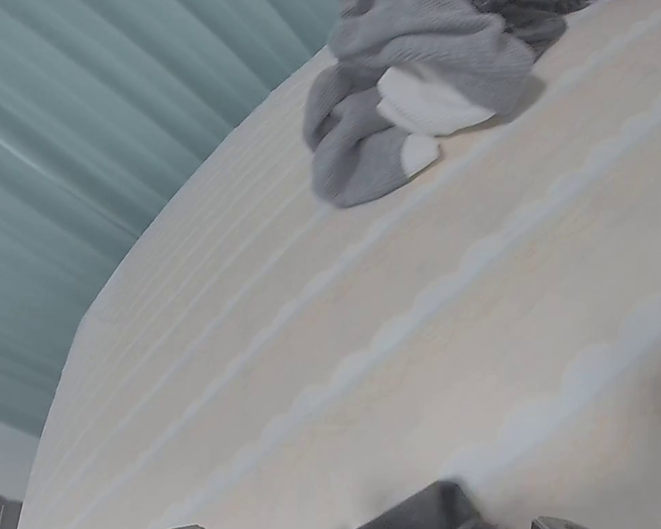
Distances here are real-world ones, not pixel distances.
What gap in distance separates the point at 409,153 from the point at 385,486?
0.671 ft

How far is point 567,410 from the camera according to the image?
96 millimetres

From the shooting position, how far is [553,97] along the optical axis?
7.99 inches

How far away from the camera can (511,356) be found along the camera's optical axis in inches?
4.81

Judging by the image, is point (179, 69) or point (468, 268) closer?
point (468, 268)

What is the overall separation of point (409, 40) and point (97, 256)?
1.606 metres

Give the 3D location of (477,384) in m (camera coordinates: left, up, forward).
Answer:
(-0.057, -0.044, 0.124)

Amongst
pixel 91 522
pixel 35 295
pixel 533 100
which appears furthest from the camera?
pixel 35 295

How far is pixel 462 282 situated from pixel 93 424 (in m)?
0.533

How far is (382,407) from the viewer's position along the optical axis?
0.477 feet

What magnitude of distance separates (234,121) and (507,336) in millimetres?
1408

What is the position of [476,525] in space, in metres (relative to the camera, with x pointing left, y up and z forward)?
(-0.045, -0.078, 0.084)

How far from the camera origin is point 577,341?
0.357 ft

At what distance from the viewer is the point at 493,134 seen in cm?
21.7

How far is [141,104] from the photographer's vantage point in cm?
121.5

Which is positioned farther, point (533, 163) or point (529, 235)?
point (533, 163)

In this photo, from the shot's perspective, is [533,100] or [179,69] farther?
[179,69]

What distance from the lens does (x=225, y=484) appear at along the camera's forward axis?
0.180m

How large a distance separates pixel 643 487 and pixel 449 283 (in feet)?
0.382

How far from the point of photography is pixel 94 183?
4.245ft

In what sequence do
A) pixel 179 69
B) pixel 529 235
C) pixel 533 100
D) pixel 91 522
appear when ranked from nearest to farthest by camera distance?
1. pixel 529 235
2. pixel 533 100
3. pixel 91 522
4. pixel 179 69

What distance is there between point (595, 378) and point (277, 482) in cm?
15.1

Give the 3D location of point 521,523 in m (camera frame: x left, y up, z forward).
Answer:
(-0.060, -0.078, 0.082)
